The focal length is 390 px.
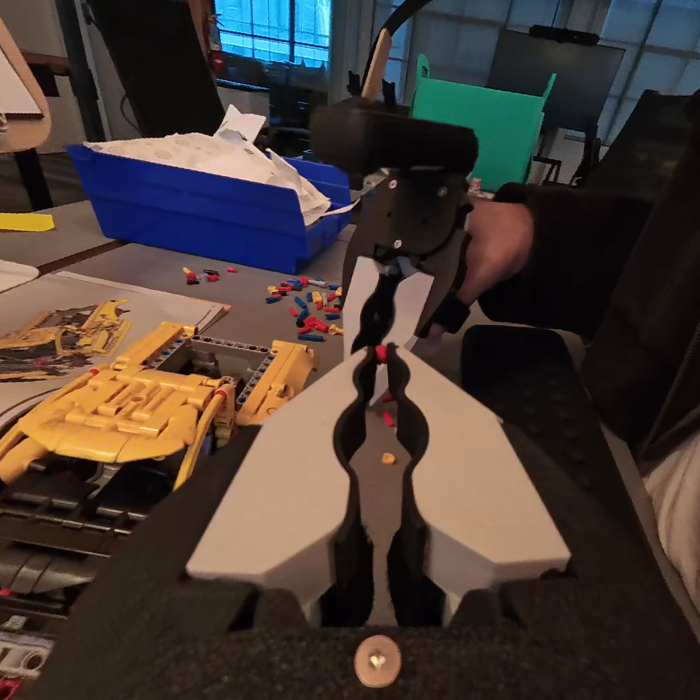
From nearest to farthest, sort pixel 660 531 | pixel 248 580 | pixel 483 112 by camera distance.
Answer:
pixel 248 580 < pixel 660 531 < pixel 483 112

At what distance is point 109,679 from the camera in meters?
0.051

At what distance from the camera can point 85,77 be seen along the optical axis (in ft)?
2.175

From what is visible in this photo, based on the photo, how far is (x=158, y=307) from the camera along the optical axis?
0.414 m

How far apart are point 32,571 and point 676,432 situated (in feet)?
1.130

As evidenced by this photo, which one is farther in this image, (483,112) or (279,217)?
(483,112)

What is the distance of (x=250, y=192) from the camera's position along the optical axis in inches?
18.66

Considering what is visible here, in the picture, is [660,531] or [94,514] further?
[660,531]

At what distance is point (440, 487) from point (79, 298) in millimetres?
442

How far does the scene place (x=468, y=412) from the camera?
0.096 meters

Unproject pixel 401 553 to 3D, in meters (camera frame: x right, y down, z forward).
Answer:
(0.029, 0.109, 0.199)

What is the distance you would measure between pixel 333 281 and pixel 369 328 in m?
0.225

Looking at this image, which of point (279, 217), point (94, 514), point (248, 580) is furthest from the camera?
point (279, 217)

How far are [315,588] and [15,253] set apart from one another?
579 mm

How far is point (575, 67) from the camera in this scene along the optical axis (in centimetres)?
469.7

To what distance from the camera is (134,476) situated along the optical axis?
0.625ft

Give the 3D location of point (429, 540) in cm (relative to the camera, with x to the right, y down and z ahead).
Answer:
(1.5, 3.4, 6.6)

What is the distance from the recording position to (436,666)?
0.045 meters

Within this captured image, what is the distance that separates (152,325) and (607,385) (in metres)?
0.393

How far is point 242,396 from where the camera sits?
239 mm

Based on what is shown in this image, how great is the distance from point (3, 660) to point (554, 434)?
0.292 meters

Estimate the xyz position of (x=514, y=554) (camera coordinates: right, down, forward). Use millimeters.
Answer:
(28, 35, 61)
